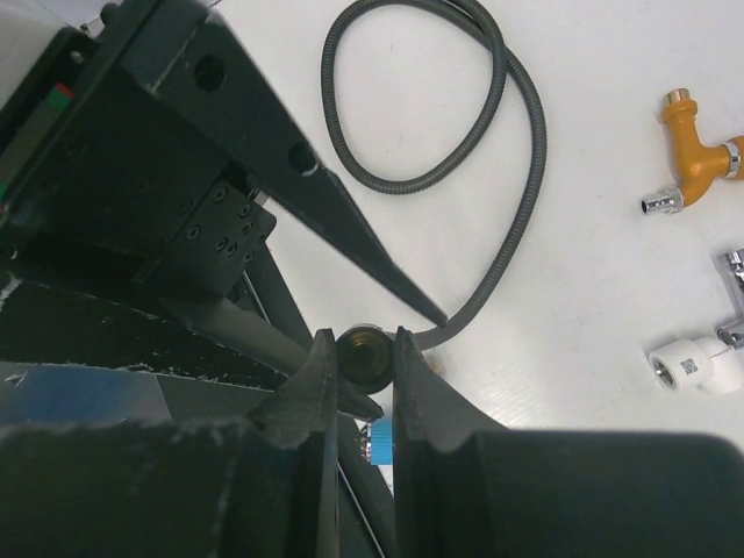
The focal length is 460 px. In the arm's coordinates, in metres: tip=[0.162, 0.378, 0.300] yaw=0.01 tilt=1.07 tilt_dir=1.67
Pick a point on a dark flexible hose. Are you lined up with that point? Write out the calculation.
Dark flexible hose: pixel (437, 336)
Spot straight below the gripper: (369, 338)
Gap right in the picture: about 0.016 m
Gap up in the picture: about 0.020 m
Picture right, in the arm's axes = (cos(yaw), sin(yaw)) = (cos(0.01), sin(0.01)) = (1.000, 0.010)
Picture up, in the arm's axes = (-sin(yaw), cos(yaw)) = (-0.010, 1.000)
Move = gap right * picture right + gap up * picture up = 0.016 * (1.000, 0.010) + 0.020 * (-0.010, 1.000) = (0.016, 0.020) m
Target = tip + move = (0.162, 0.378) + (0.016, 0.020) = (0.178, 0.398) m
Length of the move = sqrt(0.016^2 + 0.020^2) = 0.026 m
Lined up (within 0.02 m)? 0.026 >= 0.02, so no
